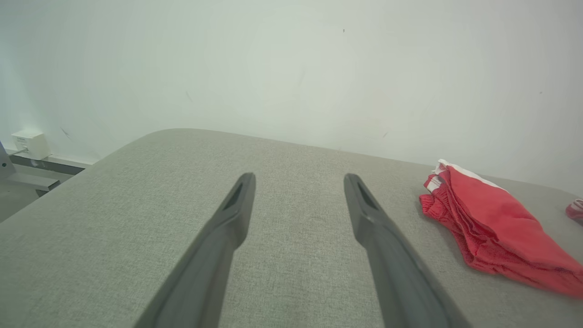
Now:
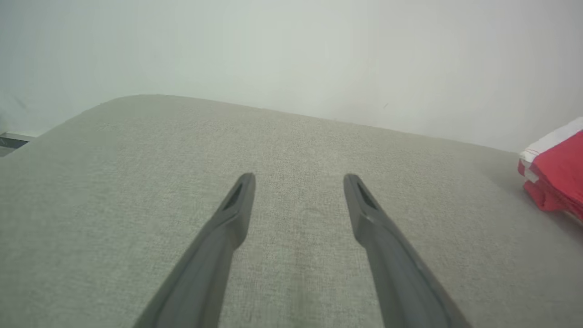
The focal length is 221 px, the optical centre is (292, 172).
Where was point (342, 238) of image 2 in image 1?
[339, 239]
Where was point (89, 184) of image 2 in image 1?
[152, 196]
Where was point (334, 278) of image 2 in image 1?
[332, 265]
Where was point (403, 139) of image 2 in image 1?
[394, 166]
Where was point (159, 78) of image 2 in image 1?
[189, 113]
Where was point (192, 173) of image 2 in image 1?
[226, 190]
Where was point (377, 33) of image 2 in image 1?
[372, 78]
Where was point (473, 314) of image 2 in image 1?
hidden
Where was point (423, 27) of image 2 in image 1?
[411, 73]
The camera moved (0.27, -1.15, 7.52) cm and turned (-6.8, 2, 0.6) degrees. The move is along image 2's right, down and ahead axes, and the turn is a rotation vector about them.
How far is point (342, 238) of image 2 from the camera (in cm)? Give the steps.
In image 1: (339, 239)
Lens distortion: small
With the camera's turn undone = (339, 239) rotated by (6.8, -2, -0.6) degrees = (330, 210)
Shift in y = 210 - 238 = -28 px
Pixels from centre = 210 - 172 = 38 px
Depth = (focal length * move down - pixels from centre * move ahead) / shift = (221 * (-1.15) - 38 * 7.52) / (-28) = (-254.15 - 285.76) / (-28) = -539.91 / (-28) = 19.3 cm
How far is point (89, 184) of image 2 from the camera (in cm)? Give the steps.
In image 1: (152, 196)
Lens distortion: too large to triangulate
Depth ~ 20.4 cm
